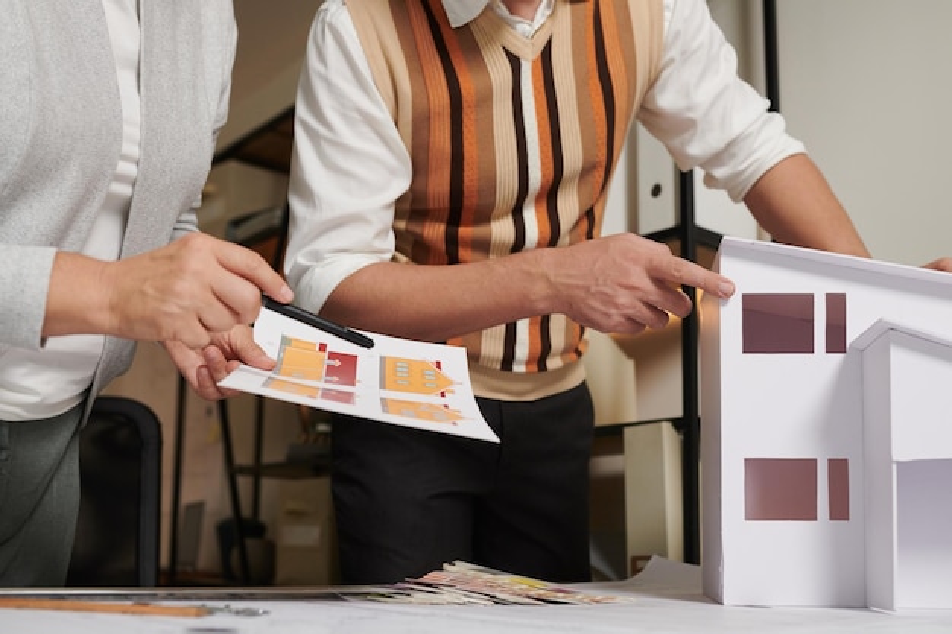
I want to know how far the architectural drawing is from the camera. Use metres.
1.57 m
Compute the depth of the spot at <820, 526> in camera coordinates. Use metres.
1.59 m
ok so the black trousers seen at <466, 494> and the stack of papers, which one is further away from the camera in this shot
the black trousers
In terms of distance to the camera, which is greater: the spot at <370, 152> or the spot at <791, 508>?
the spot at <370, 152>
Determine the distance from the black pen seen at <320, 323> to the architectural drawing seen at <367, 377>. Use metres.
0.12 m
Could you estimate how far the black pen seen at <320, 323> is from the camera, in metres?
1.66 m
Measure how far the stack of papers seen at <482, 589> and the black trousers seen at <466, 494> are from each other. Use metres.
0.50 m
